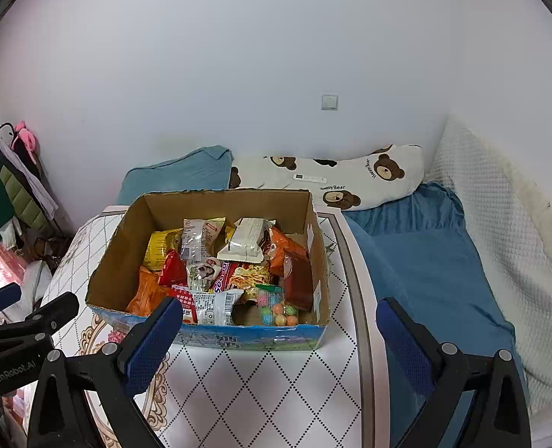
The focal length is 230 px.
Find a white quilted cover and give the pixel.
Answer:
(507, 239)

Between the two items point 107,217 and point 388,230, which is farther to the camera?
point 388,230

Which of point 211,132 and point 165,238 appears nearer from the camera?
point 165,238

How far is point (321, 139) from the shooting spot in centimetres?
113.2

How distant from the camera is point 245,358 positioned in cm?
29.5

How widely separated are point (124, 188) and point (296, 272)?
1275mm

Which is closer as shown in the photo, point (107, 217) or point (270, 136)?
point (107, 217)

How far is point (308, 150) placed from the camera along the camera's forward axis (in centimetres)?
117.5

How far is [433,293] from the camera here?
2.171ft

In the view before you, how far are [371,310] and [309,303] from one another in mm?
104

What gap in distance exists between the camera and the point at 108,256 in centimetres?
30.3

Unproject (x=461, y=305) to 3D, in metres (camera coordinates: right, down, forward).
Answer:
(0.665, 0.287, 0.606)

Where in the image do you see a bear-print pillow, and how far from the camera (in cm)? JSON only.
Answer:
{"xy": [356, 174], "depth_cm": 104.7}

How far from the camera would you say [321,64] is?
0.88 m

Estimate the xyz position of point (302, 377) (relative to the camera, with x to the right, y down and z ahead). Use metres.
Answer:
(0.036, 0.213, 0.275)

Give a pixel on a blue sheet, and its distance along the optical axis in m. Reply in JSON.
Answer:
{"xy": [431, 261], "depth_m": 0.757}

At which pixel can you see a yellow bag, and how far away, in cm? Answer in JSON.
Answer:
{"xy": [159, 248], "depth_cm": 38.0}

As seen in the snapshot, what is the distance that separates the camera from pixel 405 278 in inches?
28.55

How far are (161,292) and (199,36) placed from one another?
107.2 centimetres

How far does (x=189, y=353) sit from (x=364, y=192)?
0.94 meters

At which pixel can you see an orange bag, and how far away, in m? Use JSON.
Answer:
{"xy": [144, 296], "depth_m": 0.319}

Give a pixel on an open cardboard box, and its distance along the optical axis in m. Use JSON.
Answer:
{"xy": [117, 254], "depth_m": 0.327}

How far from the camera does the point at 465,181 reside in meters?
0.86
